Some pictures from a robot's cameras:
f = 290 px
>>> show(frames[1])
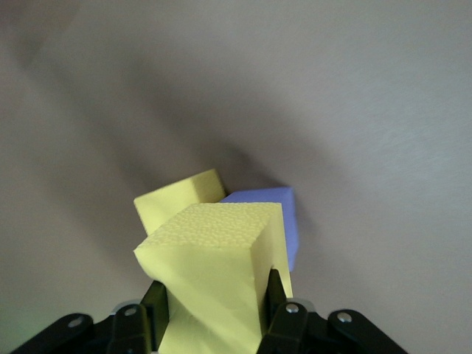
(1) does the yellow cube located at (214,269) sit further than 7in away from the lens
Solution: no
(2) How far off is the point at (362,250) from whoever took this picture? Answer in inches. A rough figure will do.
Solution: 10in.
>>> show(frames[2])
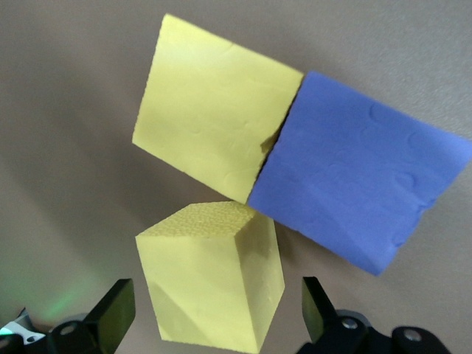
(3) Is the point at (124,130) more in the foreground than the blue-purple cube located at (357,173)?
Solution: no
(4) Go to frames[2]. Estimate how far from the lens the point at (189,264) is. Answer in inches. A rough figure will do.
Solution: Its depth is about 5in.
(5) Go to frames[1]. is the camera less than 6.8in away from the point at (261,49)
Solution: no
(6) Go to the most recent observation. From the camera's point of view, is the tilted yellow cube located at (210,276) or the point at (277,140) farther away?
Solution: That's the tilted yellow cube located at (210,276).
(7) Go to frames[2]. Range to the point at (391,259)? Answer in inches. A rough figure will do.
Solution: Its depth is about 4in.
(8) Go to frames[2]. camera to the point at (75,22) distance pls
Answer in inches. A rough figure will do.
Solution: The camera is 8in from the point at (75,22).
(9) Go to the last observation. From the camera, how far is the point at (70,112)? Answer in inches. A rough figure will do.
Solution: Looks like 9in.
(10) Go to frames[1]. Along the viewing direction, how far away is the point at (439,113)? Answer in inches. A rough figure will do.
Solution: Estimated at 9in.
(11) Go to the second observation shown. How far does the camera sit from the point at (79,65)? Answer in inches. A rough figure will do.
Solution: Approximately 8in.
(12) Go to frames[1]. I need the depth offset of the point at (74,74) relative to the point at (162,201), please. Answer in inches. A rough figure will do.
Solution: Roughly 3in farther from the camera.
